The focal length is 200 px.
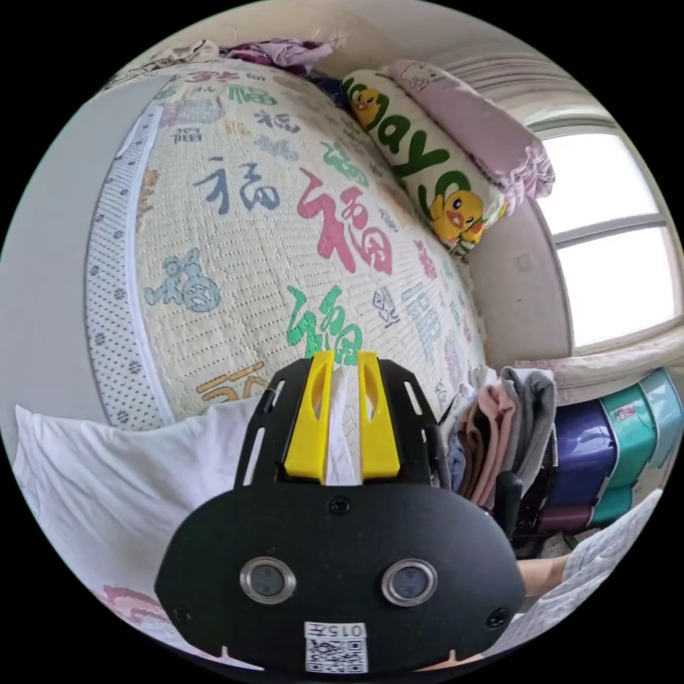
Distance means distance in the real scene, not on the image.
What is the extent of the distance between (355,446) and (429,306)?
0.379 metres

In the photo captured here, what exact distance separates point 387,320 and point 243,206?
10.75 inches

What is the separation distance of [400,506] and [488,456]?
37.2 cm

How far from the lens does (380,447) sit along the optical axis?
0.067m

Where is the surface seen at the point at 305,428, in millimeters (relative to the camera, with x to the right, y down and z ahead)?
(-15, 31, 74)

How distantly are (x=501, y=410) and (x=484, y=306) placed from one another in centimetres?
104.3

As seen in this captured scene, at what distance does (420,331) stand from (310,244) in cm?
28.1

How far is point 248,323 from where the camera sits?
0.600ft

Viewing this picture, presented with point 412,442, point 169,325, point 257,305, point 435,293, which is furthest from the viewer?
point 435,293

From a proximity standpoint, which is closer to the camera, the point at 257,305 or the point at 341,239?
the point at 257,305

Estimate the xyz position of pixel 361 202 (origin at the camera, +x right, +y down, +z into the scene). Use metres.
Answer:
(0.038, -0.313, 0.363)

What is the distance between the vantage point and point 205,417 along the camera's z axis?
5.44 inches

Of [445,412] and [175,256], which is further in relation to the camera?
[445,412]

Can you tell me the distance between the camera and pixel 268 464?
60 mm

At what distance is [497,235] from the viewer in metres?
0.859

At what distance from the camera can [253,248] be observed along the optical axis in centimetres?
19.5

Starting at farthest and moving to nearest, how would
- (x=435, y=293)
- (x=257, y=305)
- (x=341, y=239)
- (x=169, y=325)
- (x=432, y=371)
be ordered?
(x=435, y=293) → (x=432, y=371) → (x=341, y=239) → (x=257, y=305) → (x=169, y=325)

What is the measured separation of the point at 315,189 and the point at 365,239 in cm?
12.7

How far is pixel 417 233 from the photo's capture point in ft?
1.830

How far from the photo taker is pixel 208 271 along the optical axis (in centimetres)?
16.1

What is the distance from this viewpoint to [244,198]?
0.632ft

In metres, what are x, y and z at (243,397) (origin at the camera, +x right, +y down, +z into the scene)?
(-0.093, 0.045, 0.168)
